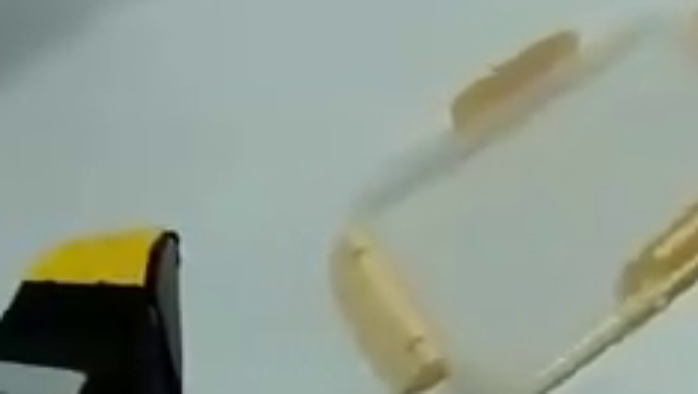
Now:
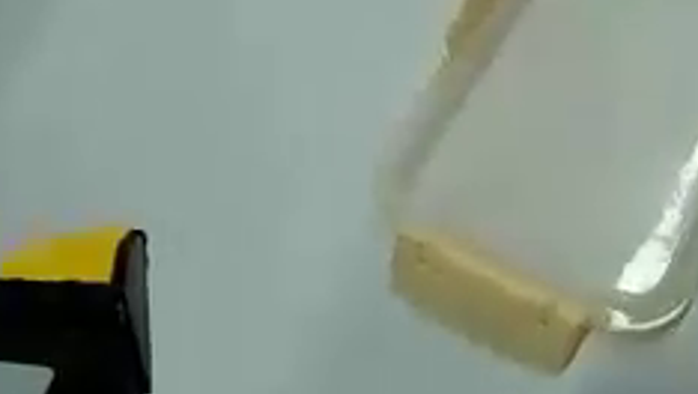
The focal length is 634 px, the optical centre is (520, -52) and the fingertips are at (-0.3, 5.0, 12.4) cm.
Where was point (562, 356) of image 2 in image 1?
[410, 383]
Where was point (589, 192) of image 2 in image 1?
[507, 270]
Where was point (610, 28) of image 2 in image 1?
[598, 151]
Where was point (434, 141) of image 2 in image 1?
[414, 185]
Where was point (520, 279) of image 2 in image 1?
[412, 311]
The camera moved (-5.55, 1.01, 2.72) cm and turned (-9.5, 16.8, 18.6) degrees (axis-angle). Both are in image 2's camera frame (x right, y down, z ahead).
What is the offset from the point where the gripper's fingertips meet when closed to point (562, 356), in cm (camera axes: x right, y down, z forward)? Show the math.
Match in image 1: (410, 383)
Lens distortion: significant, but it mostly cancels in the depth
With the camera's turn undone = (410, 383) rotated by (9.5, -16.8, -18.6) degrees = (357, 305)
Parallax in x = 357 - 562 = -205 px
Pixels from centre = 357 - 520 = -163 px
Depth = (focal length · move right - pixels from centre · move ahead) / parallax = (634 · (-5.55) - (-163) · 2.72) / (-205) = (-3518.7 - (-443.36)) / (-205) = -3075.34 / (-205) = 15.0 cm
Right of the camera ≈ 1.2 cm
Down from the camera ≈ 11.4 cm
Offset = (right, down, depth) - fingertips = (1.2, 11.4, 15.0) - (-0.3, 5.0, 12.4) = (1.5, 6.4, 2.6) cm
Between the fingers? no
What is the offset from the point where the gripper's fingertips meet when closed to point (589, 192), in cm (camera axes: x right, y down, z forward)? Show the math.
Match in image 1: (507, 270)
Lens distortion: significant, but it mostly cancels in the depth
With the camera's turn undone = (507, 270) rotated by (9.5, -16.8, -18.6) degrees = (410, 172)
Parallax in x = 410 - 589 = -179 px
Pixels from centre = 410 - 520 = -110 px
Depth = (focal length · move right - pixels from centre · move ahead) / parallax = (634 · (-5.55) - (-110) · 2.72) / (-179) = (-3518.7 - (-299.2)) / (-179) = -3219.5 / (-179) = 18.0 cm
Right of the camera ≈ 2.1 cm
Down from the camera ≈ 7.3 cm
Offset = (right, down, depth) - fingertips = (2.1, 7.3, 18.0) - (-0.3, 5.0, 12.4) = (2.4, 2.3, 5.6) cm
Between the fingers? no
